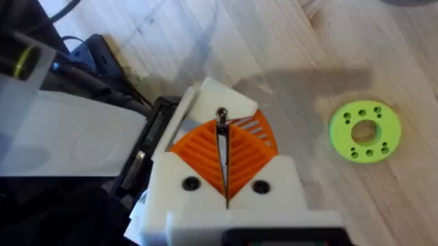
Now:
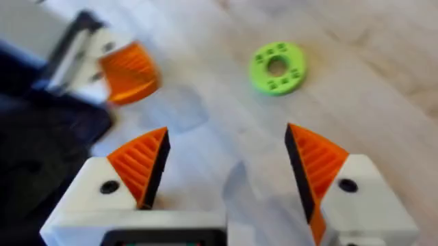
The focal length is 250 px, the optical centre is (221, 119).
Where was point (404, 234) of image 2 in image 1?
out of view
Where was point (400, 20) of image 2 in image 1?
out of view
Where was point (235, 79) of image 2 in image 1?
[307, 127]
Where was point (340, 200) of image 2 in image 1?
out of view
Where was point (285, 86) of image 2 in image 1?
[370, 159]
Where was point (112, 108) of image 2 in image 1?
hidden
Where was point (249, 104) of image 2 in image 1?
[317, 160]
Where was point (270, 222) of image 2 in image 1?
out of view
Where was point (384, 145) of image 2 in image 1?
out of view
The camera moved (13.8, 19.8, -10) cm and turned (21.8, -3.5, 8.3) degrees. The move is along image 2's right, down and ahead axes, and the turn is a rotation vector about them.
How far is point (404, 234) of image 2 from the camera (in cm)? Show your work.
Same point in image 1: out of view, so can't triangulate
Estimated depth ~ 12.3 cm
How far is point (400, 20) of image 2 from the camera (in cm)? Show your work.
Same point in image 1: out of view, so can't triangulate
Estimated depth ~ 38.8 cm
